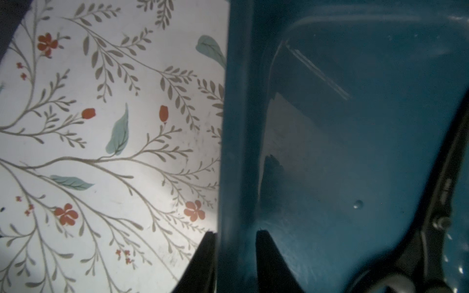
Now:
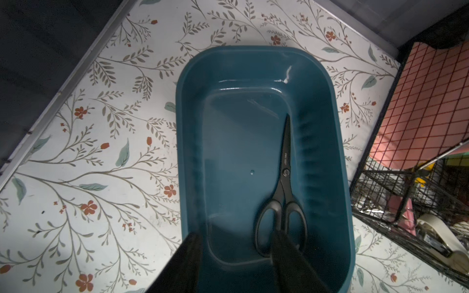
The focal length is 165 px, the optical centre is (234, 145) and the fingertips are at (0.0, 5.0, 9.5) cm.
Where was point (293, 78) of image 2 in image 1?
out of view
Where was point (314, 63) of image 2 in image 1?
out of view
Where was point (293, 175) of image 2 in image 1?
[452, 227]
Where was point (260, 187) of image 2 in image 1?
[369, 236]
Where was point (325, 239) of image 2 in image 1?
out of view
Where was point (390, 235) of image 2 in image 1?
out of view
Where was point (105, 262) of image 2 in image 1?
out of view
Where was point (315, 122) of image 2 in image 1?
out of view
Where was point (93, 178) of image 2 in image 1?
[71, 168]
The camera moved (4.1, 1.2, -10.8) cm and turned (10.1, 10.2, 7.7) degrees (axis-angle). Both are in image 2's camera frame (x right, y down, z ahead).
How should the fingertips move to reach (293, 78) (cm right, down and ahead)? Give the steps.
Same point in image 1: out of view, so can't triangulate
Estimated depth: about 21.8 cm
Right of the camera: about 7.9 cm
Down from the camera: about -8.4 cm
Offset = (right, down, depth) - fingertips = (7.9, -8.4, 21.8) - (0.0, 5.0, 9.5) = (7.9, -13.4, 12.3) cm
Between the fingers? no
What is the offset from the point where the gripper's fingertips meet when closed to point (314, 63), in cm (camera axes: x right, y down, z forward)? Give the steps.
Same point in image 1: out of view, so can't triangulate
Estimated depth: about 18.7 cm
Right of the camera: about 9.2 cm
Down from the camera: about -8.8 cm
Offset = (right, down, depth) - fingertips = (9.2, -8.8, 18.7) - (0.0, 5.0, 9.5) = (9.2, -13.8, 9.2) cm
Between the fingers? no
